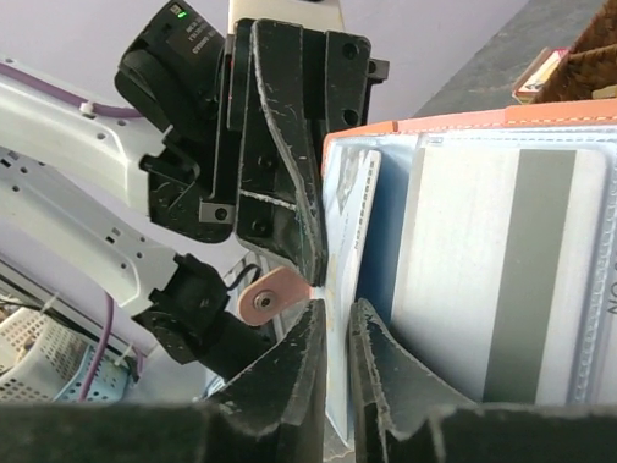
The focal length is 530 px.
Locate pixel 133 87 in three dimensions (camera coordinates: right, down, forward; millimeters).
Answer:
(-104, -86, 326)

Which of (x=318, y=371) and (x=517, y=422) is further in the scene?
(x=318, y=371)

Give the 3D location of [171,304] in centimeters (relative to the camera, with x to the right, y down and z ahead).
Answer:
(-13.0, 7.1, 51.3)

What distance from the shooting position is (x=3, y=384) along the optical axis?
775mm

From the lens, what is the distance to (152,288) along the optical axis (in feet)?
1.661

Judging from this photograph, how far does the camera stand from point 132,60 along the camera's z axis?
307 mm

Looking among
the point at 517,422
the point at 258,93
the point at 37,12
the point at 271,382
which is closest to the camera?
the point at 517,422

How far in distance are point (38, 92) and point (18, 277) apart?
0.521 m

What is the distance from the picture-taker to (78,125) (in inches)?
14.79

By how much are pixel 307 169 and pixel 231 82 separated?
6.5cm

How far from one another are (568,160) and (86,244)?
0.466 m

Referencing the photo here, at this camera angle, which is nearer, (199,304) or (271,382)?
(271,382)

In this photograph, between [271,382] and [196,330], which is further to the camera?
[196,330]

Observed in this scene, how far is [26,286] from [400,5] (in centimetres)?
70.2

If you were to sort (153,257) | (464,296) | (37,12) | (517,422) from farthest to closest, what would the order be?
(37,12) → (153,257) → (464,296) → (517,422)

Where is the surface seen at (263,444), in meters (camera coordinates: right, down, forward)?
(-0.004, 0.017, 0.042)

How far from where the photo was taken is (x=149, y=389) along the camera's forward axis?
805 millimetres

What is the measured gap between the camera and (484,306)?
0.106 meters

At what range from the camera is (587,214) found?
0.088m

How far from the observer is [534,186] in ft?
0.318

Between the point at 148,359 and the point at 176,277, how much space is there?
1.426 feet

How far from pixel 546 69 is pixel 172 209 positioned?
1.307 ft

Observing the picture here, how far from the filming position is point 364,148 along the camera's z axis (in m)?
0.158
